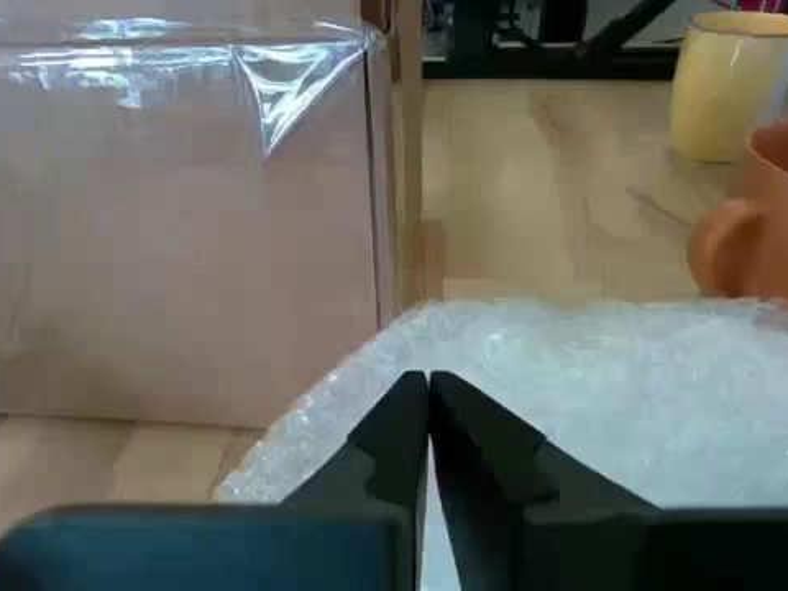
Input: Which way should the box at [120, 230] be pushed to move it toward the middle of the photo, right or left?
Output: right
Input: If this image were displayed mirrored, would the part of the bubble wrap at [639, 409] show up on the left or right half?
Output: left
